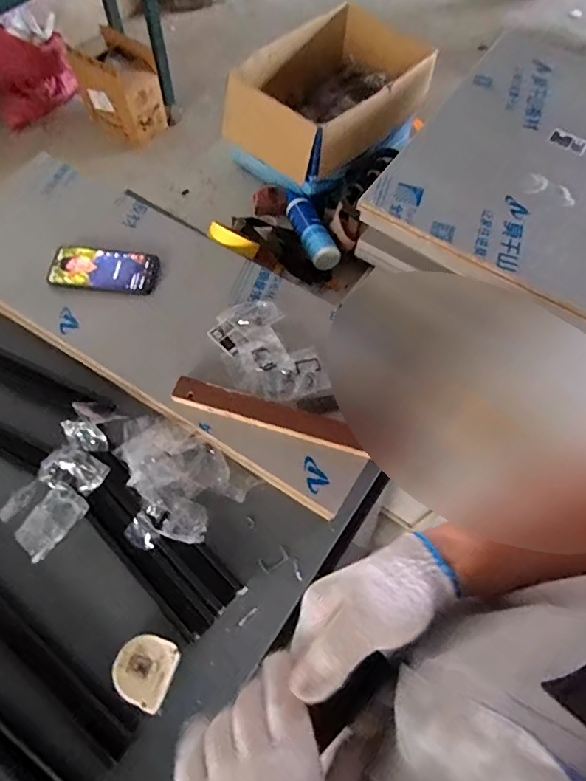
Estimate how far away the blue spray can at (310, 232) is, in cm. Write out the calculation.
Opposite edges: (288, 193), (333, 269)
Real span across the line of sight ≈ 16.0 cm
Span in the image = √((333 − 288)² + (269 − 193)²) = 88 px
Focal length ≈ 490 px
Depth = focal length × real span / span in the image = 490 × 16.0 / 88 = 89.1 cm
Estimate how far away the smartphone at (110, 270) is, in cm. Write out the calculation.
Opposite edges: (50, 265), (159, 276)
Real span across the line of sight ≈ 17.0 cm
Span in the image = √((159 − 50)² + (276 − 265)²) = 110 px
Depth = focal length × real span / span in the image = 490 × 17.0 / 110 = 75.7 cm
